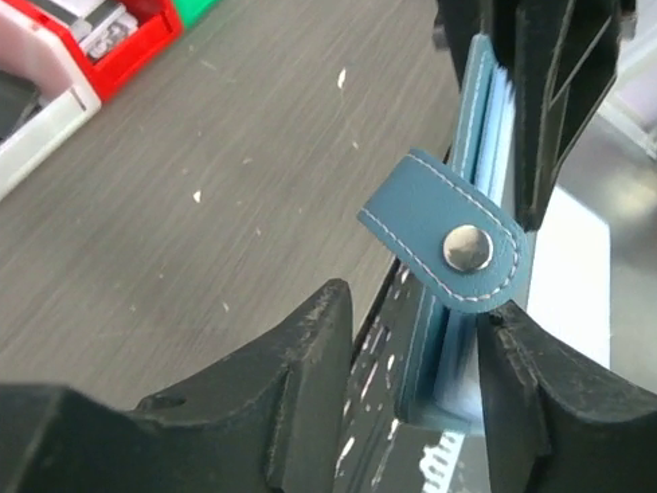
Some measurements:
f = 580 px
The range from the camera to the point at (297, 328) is 0.109 meters.
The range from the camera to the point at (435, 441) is 0.531 meters.
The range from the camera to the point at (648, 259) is 0.745 meters.
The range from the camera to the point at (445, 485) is 0.518 meters.
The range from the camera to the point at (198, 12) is 0.595 meters.
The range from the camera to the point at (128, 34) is 0.570 meters.
